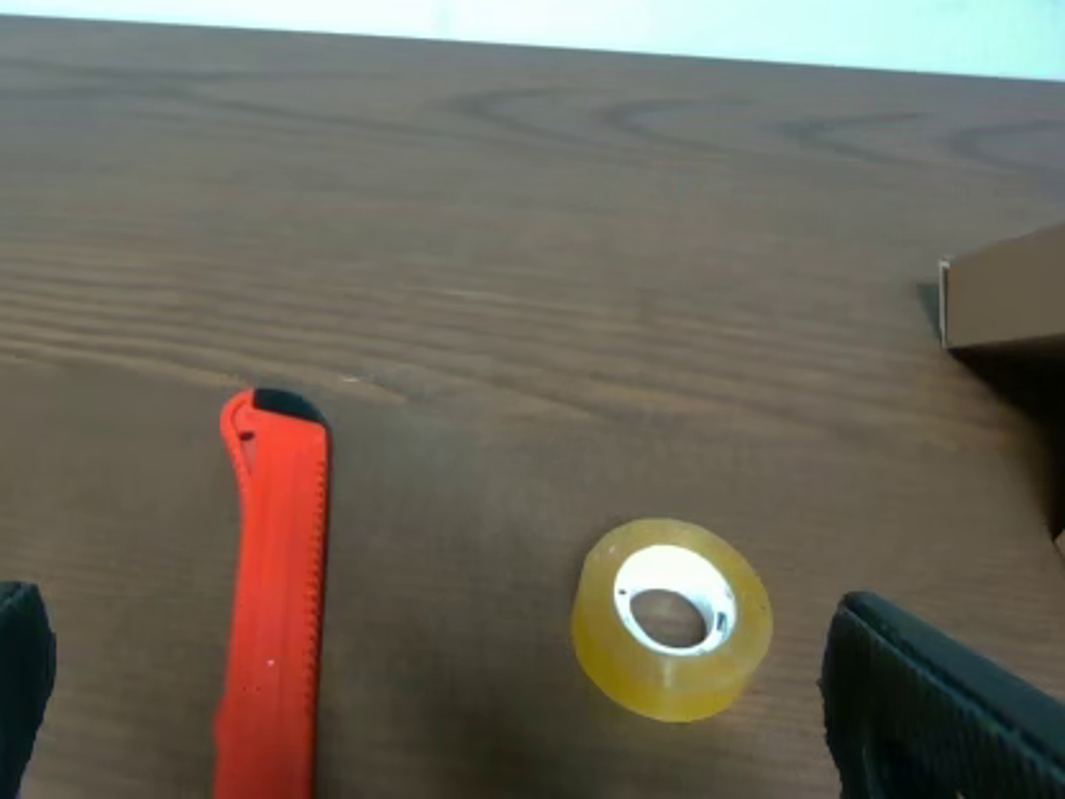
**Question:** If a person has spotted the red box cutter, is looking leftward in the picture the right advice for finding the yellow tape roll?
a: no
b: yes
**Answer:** a

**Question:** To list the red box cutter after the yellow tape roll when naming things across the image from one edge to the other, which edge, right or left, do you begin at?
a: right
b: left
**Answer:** a

